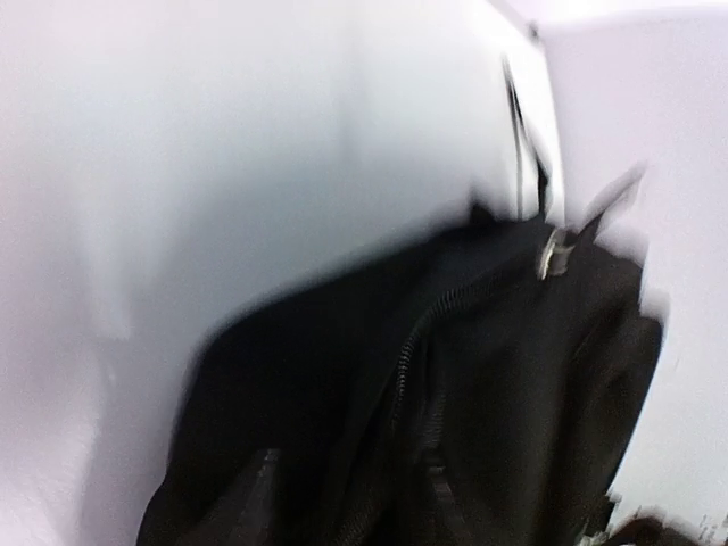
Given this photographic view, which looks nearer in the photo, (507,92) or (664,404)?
(507,92)

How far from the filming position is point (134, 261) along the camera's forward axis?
11.9 cm

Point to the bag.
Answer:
(501, 388)

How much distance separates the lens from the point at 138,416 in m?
0.117

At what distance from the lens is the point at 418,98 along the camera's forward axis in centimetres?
24.7

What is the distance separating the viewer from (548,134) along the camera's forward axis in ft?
1.730

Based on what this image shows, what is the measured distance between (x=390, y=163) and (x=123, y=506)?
21.9 centimetres

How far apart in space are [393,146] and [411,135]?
0.023 meters

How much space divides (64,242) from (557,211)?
2.079ft

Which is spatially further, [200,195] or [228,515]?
[200,195]

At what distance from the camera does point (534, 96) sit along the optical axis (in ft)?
1.562

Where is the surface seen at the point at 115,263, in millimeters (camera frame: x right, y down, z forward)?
(-80, -1, 114)

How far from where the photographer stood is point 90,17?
9.7 cm

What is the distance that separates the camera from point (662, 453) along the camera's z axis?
53.6 centimetres

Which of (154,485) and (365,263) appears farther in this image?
(365,263)

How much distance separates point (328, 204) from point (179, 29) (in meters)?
0.106

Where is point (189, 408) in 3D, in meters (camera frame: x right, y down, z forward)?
(-0.061, 0.053, 0.129)

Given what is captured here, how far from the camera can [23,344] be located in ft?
0.292
